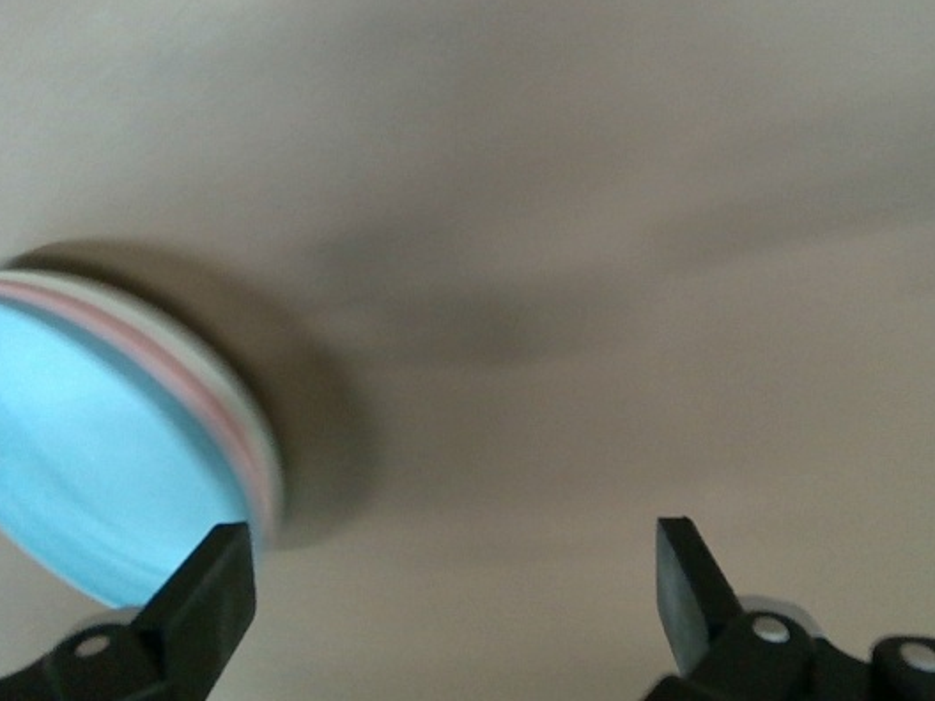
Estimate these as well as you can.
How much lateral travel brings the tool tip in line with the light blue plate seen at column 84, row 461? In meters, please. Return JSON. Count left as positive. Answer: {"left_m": 0.189}
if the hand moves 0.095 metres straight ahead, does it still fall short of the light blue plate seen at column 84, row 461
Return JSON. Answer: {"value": true}
